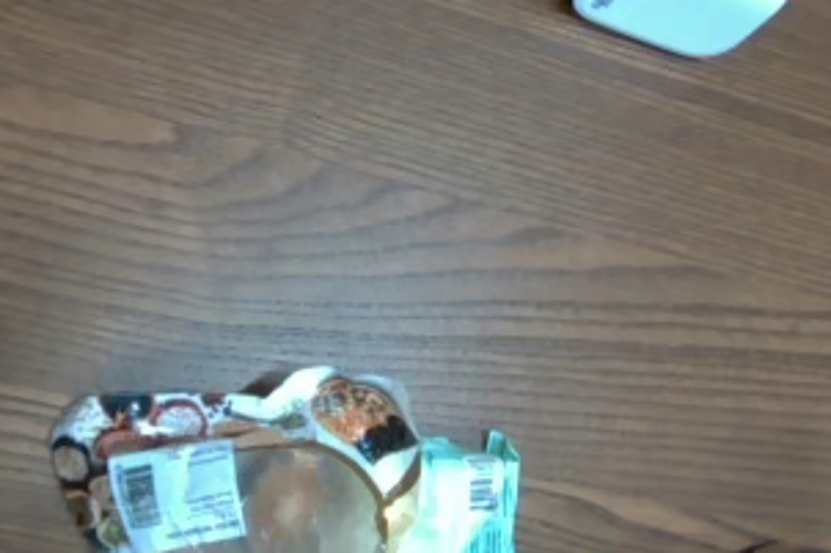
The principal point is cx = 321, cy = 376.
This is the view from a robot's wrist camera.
**Question:** Assuming the axes x right, y down, z forward, what is the location of the white barcode label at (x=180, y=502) in millimetres relative to the camera?
**Answer:** (-53, 47, 336)

